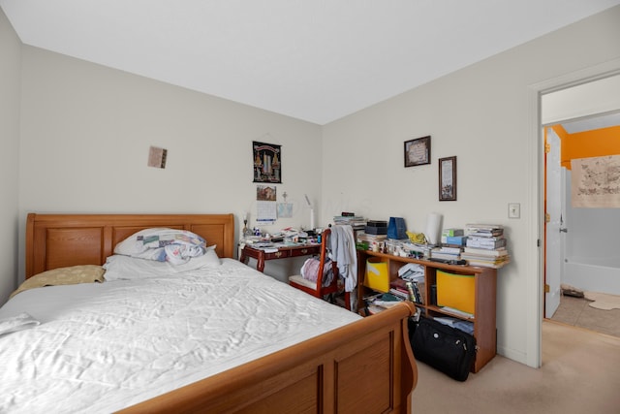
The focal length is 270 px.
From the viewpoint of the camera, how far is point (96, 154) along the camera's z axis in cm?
239

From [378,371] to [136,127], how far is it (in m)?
2.84

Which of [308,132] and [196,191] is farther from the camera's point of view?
[308,132]

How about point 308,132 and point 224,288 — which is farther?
point 308,132

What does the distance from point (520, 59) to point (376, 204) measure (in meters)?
1.79

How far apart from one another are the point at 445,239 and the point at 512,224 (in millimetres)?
504

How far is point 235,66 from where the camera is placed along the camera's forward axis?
2.42 metres

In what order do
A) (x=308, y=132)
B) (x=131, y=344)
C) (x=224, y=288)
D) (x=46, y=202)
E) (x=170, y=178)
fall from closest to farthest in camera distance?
(x=131, y=344), (x=224, y=288), (x=46, y=202), (x=170, y=178), (x=308, y=132)

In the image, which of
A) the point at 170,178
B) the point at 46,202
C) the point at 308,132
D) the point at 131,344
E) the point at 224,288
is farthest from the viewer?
the point at 308,132

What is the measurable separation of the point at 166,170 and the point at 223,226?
0.82m

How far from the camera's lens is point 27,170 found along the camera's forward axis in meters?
2.13

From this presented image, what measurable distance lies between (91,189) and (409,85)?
3186 mm

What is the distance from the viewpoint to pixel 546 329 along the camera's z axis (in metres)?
2.59

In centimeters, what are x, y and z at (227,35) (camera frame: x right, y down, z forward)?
(-61, -127, 198)

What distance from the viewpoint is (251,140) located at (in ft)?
10.8

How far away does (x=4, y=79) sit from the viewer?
5.90 ft

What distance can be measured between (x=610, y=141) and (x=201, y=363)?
5.33m

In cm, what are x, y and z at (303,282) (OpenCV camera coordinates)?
(-6, 77, 271)

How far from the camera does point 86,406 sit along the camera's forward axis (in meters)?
0.72

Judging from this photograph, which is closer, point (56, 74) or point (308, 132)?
point (56, 74)

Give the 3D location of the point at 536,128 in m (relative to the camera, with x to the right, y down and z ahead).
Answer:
(1.70, -0.59, 2.00)

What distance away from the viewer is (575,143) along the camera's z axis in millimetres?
3859

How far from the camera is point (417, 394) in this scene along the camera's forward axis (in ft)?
5.74
